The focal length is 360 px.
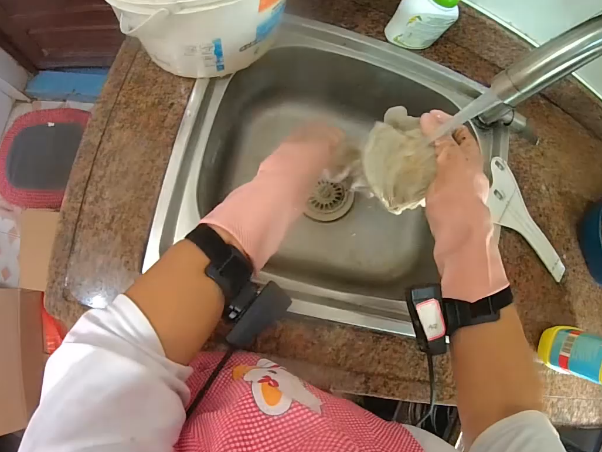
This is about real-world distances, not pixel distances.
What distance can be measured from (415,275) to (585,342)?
0.30 meters

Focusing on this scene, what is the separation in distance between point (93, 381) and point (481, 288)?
31.6 centimetres

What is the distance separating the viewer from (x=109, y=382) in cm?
17.8

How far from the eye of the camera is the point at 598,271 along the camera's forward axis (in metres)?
0.45

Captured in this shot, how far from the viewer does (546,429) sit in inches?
8.56

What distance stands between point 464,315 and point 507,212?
23.6 cm

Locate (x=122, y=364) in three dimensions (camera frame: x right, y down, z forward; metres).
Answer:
(-0.111, 0.082, 0.190)

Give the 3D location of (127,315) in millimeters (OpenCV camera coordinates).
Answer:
(-124, 60, 228)

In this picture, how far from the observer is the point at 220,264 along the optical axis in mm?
286

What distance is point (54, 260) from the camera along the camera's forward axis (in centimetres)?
37.0

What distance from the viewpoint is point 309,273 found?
0.61m

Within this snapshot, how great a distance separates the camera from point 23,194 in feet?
3.76

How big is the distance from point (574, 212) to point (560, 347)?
0.807ft

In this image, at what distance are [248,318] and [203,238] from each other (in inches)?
3.12

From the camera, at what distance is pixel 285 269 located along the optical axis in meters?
0.62

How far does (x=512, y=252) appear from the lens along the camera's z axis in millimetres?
465

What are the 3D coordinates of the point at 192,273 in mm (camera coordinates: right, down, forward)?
(-86, 37, 274)

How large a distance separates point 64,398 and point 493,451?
1.073ft
